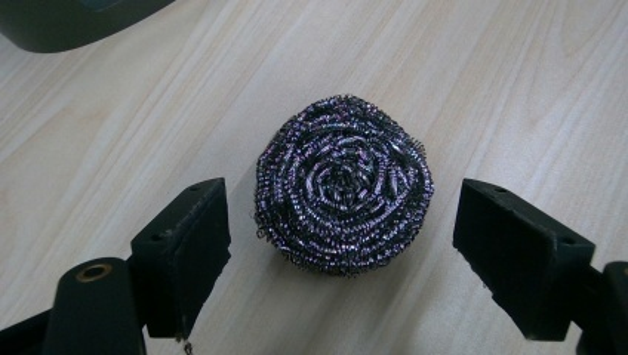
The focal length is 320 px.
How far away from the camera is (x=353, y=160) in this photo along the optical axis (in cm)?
9.7

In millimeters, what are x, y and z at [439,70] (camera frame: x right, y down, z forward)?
(58, -50, 148)

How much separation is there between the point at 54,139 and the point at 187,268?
12.4 centimetres

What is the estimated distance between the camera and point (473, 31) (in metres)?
0.15

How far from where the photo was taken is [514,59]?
0.485 ft

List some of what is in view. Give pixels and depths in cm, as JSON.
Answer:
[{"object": "scrubber", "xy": [342, 194], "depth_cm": 9.5}]

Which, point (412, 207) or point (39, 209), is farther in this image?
point (39, 209)

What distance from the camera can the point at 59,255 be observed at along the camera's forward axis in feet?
0.44

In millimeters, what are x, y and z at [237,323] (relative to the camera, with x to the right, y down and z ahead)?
(-30, 57, 126)

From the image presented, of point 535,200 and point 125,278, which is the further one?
point 535,200

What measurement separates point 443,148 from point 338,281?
0.07 meters

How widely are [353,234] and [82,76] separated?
0.500 ft

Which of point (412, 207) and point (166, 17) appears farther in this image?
point (166, 17)

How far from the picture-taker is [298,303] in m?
0.13

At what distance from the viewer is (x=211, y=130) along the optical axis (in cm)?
14.5

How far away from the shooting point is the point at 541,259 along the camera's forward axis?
6.7 cm

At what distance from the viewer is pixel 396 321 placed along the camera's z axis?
0.12m

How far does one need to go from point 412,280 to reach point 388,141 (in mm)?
61
